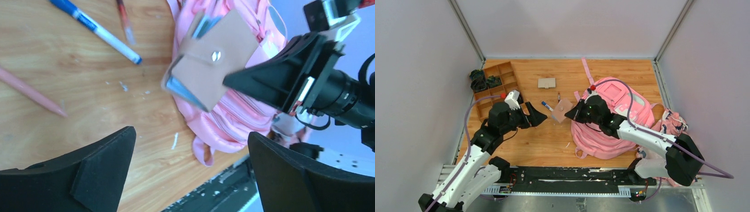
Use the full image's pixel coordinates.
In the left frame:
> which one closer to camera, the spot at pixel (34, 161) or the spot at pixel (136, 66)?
The spot at pixel (34, 161).
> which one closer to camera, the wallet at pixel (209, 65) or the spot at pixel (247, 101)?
The wallet at pixel (209, 65).
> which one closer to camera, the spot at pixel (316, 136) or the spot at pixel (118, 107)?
The spot at pixel (118, 107).
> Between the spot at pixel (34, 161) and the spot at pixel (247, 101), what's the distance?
345 mm.
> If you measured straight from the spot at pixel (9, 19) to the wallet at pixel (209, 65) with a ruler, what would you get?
244 mm.
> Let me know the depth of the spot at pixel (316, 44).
217 mm.
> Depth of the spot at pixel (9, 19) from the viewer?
238 mm.
